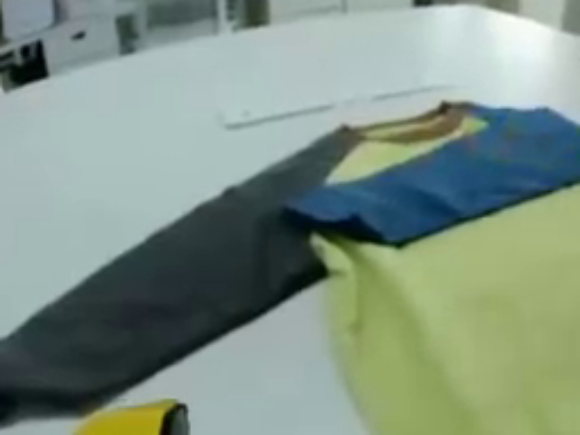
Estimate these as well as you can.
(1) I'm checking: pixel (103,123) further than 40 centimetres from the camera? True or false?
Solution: True.
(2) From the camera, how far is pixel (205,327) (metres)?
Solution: Around 0.275 metres.
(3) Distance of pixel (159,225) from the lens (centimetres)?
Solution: Around 37.9 centimetres.
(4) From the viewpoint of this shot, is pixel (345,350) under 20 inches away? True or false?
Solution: True.
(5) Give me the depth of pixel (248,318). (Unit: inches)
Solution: Around 10.9 inches.
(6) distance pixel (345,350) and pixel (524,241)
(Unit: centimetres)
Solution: Around 14.0 centimetres.
